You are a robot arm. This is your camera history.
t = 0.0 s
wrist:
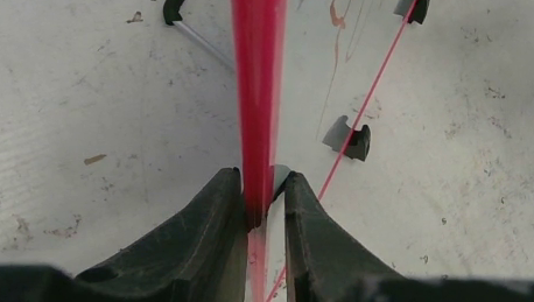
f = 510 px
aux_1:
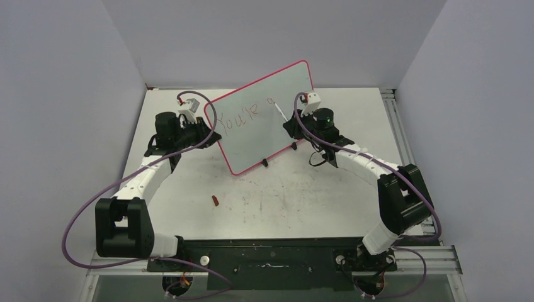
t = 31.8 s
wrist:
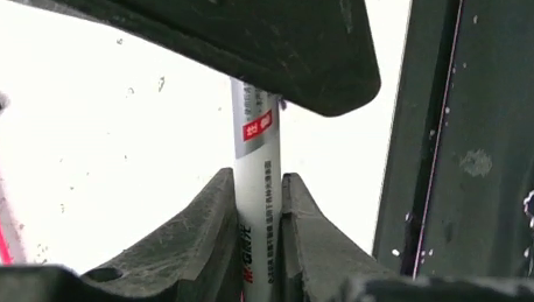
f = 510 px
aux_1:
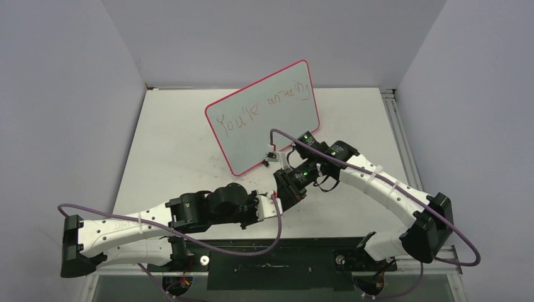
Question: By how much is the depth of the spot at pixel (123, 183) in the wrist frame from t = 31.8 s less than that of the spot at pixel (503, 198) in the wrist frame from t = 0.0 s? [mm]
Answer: 95

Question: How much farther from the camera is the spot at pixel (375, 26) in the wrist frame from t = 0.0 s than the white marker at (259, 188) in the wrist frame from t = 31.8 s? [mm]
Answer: 300

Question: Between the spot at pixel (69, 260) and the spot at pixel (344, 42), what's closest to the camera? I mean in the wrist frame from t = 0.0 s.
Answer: spot at pixel (69, 260)

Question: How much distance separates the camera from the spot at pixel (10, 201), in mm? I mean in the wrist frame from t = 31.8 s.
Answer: 371

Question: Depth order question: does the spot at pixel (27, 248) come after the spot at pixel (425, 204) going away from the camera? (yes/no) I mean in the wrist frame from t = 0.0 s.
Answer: no

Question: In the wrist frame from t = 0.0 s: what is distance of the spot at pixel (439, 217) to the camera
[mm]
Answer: 406

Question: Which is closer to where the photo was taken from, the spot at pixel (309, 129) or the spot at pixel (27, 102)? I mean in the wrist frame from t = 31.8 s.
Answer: spot at pixel (309, 129)

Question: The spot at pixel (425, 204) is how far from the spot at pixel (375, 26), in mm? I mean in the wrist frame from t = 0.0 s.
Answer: 150

